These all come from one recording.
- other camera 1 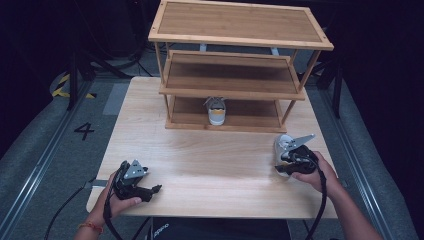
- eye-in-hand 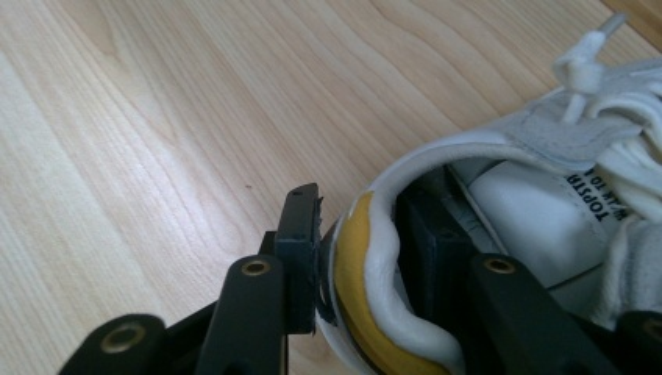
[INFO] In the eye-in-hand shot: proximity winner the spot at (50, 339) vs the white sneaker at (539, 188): white sneaker at (539, 188)
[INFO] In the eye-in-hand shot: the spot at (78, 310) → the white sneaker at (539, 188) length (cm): 16.4
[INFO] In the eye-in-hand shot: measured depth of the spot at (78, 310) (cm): 12.8
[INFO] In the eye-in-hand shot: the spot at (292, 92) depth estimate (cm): 14.6
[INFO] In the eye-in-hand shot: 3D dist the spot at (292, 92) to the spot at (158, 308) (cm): 10.1
